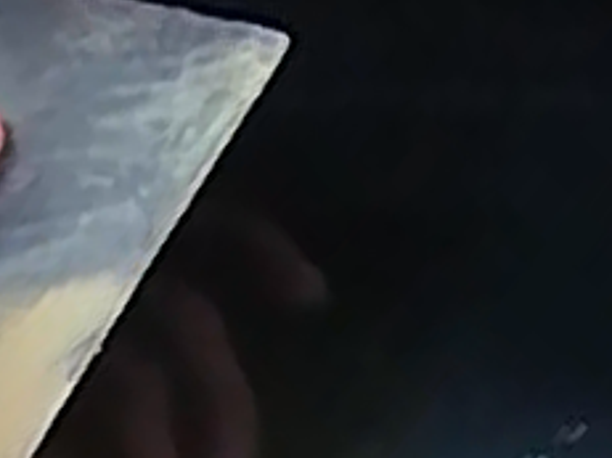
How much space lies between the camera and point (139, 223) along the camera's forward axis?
30.9cm

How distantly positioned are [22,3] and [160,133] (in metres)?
0.05

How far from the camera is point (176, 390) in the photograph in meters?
0.39

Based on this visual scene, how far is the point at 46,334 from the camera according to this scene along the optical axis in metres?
0.31

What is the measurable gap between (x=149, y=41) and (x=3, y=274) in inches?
1.97

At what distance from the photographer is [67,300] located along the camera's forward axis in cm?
30.9

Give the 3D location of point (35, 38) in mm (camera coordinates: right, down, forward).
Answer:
(-51, -36, 341)

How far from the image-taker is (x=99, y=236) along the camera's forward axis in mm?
313

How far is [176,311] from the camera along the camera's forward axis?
400mm

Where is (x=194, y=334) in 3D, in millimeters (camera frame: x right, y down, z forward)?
(-25, 24, 398)

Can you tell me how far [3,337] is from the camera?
31.5cm

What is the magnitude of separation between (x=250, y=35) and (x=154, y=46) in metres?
0.02

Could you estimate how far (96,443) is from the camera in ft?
1.28

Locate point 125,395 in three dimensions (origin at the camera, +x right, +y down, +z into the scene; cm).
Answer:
(-4.0, 3.7, 39.1)

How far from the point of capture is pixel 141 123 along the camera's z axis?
317 millimetres
